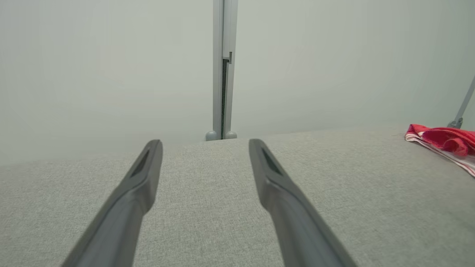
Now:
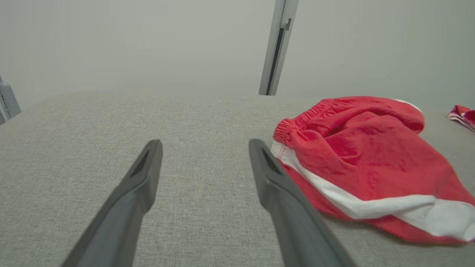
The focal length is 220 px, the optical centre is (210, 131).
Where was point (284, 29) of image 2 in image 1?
[227, 61]
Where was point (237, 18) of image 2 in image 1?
[175, 58]
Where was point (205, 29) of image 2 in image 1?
[142, 73]
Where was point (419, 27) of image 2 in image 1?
[355, 47]
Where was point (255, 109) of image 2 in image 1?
[199, 172]
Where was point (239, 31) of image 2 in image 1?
[179, 71]
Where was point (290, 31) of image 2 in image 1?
[233, 65]
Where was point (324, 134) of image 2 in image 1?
hidden
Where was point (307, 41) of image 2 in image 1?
[252, 73]
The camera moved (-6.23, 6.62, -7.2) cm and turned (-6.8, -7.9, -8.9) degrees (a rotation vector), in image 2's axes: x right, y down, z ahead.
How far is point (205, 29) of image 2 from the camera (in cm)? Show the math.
Match in image 1: (142, 73)
Lens distortion: small
Corrected for the turn = (142, 73) rotated by (6.8, 7.9, 8.9) degrees = (184, 39)
Parallax in x = 184 - 205 = -21 px
Pixels from centre = 184 - 210 = -26 px
Depth = (focal length * move right - pixels from centre * move ahead) / parallax = (220 * (-6.23) - (-26) * (-7.2)) / (-21) = (-1370.6 - 187.2) / (-21) = -1557.8 / (-21) = 74.2 cm
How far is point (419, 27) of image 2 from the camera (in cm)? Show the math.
Match in image 1: (355, 47)
Lens distortion: too large to triangulate
Depth by eye ≈ 69.2 cm
